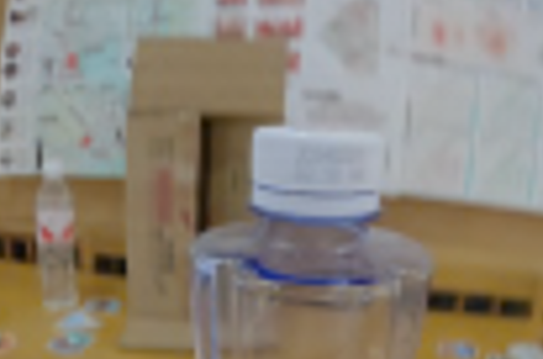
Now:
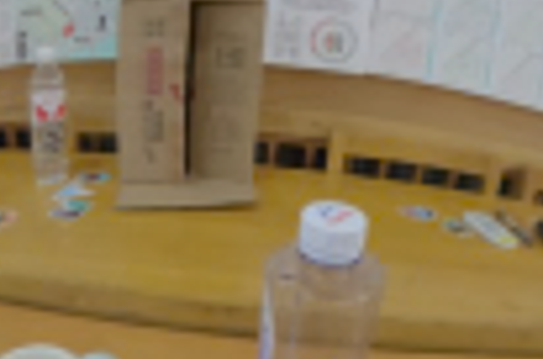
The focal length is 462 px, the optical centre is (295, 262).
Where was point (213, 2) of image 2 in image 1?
[226, 118]
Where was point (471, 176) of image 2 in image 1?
[517, 302]
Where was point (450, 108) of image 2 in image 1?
[493, 226]
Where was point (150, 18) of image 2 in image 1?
[158, 135]
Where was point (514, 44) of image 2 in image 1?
out of view
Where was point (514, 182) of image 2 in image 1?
out of view
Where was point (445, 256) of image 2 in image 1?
out of view
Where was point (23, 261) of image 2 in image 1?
out of view
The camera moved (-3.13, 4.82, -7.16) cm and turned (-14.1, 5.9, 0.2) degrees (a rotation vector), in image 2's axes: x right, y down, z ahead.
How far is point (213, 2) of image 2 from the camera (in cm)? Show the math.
In image 1: (226, 118)
Lens distortion: too large to triangulate
Depth ~ 61.1 cm
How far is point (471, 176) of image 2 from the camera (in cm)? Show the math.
In image 1: (517, 302)
Lens distortion: too large to triangulate
Depth ~ 90.3 cm
